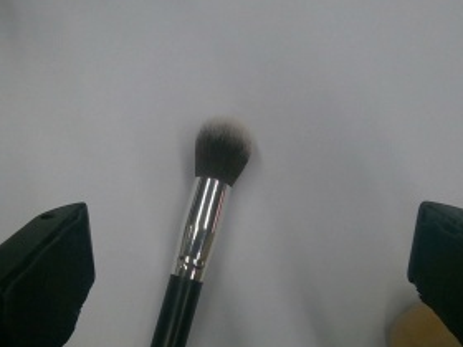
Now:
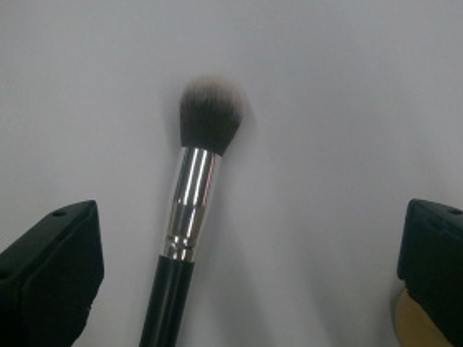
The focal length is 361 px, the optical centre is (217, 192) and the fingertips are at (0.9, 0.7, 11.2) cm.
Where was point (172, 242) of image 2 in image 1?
[183, 262]
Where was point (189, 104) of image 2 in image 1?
[205, 140]
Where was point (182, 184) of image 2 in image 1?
[195, 210]
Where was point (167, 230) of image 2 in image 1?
[179, 251]
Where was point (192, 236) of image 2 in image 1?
[202, 257]
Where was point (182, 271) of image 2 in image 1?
[191, 290]
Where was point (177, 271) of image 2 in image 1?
[186, 290]
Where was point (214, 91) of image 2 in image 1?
[227, 129]
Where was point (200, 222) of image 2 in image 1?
[210, 245]
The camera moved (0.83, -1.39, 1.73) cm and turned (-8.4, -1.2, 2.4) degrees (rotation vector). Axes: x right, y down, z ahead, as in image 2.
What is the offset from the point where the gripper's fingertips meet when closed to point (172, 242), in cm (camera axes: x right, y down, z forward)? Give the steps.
Match in image 1: (183, 262)
Lens distortion: small
Corrected for the turn = (183, 262) rotated by (8.4, 1.2, -2.4) degrees = (193, 209)
Disparity in y = 209 − 242 = -33 px
Pixels from centre = 209 − 192 = 17 px
Depth = (focal length × move down − pixels from centre × move ahead) ÷ disparity = (361 × (-1.39) − 17 × 1.73) ÷ (-33) = (-501.79 − 29.41) ÷ (-33) = -531.2 ÷ (-33) = 16.1 cm
Right of the camera = (x − centre x) × depth ÷ focal length = (172 − 217) × 16.1 ÷ 361 = -2.0 cm
Down from the camera = (y − centre y) × depth ÷ focal length = (242 − 192) × 16.1 ÷ 361 = 2.2 cm
Offset = (right, down, depth) − fingertips = (-2.0, 2.2, 16.1) − (0.9, 0.7, 11.2) = (-2.9, 1.5, 4.9) cm
Is that point where the fingertips would close? no
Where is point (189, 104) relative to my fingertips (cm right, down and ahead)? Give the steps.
Match in image 1: (205, 140)
Lens distortion: small
Corrected for the turn = (205, 140) rotated by (8.4, 1.2, -2.4) degrees = (209, 85)
Disparity in x = 209 − 189 = 20 px
Pixels from centre = 209 − 217 = -8 px
Depth = (focal length × move right − pixels from centre × move ahead) ÷ disparity = (361 × 0.83 − (-8) × 1.73) ÷ 20 = (299.63 − (-13.84)) ÷ 20 = 313.47 ÷ 20 = 15.7 cm
Right of the camera = (x − centre x) × depth ÷ focal length = (189 − 217) × 15.7 ÷ 361 = -1.2 cm
Down from the camera = (y − centre y) × depth ÷ focal length = (104 − 192) × 15.7 ÷ 361 = -3.8 cm
Offset = (right, down, depth) − fingertips = (-1.2, -3.8, 15.7) − (0.9, 0.7, 11.2) = (-2.1, -4.5, 4.5) cm
Is that point where the fingertips would close? no
